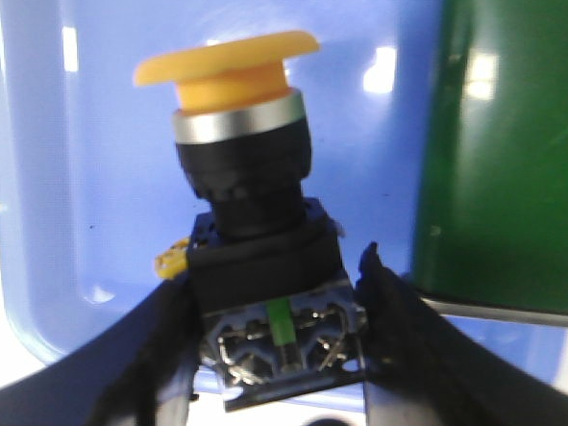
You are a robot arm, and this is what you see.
Depth reading at the button near 251,186? No need to be exact. Say it as you would aloud.
Answer:
ten centimetres
Depth reading at the spot at 380,9? No need to be exact. Say it as you would aloud.
Answer:
twenty centimetres
Estimate the camera's range to the blue tray near 64,189. No need to be exact. Say it as you would aloud.
Answer:
twenty-five centimetres
Of the spot at 426,185 and the spot at 154,384, which is a longer way from the camera?
Answer:
the spot at 426,185
Depth check: is the spot at 215,302 in front of the spot at 427,39 from the camera's point of view?
Answer:
yes
Give me the depth of the spot at 158,77. No need to be exact. Say it as you would aloud.
Answer:
ten centimetres
Say the depth of the spot at 425,364. No need to be exact. Say it as you would aloud.
Answer:
eight centimetres
